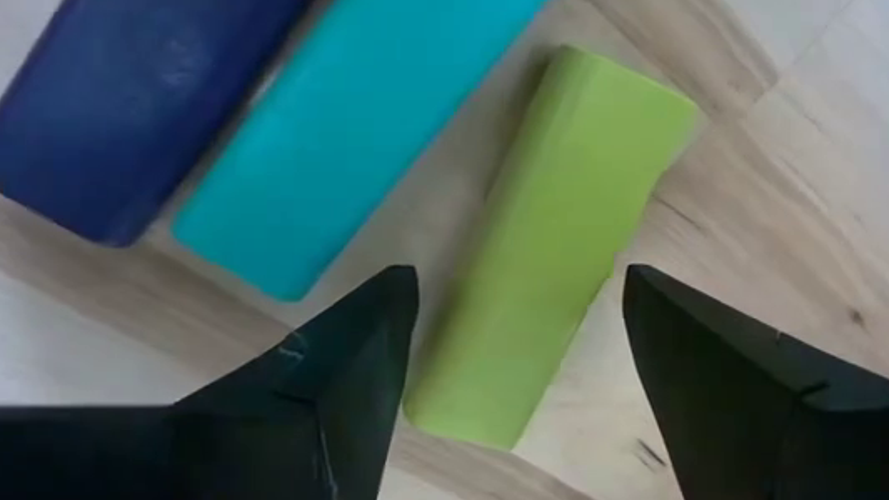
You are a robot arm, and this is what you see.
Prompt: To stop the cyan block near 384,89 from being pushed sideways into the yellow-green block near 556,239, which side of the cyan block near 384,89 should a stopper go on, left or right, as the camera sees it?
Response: right

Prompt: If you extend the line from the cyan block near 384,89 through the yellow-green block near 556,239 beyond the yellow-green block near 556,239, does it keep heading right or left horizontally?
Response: right

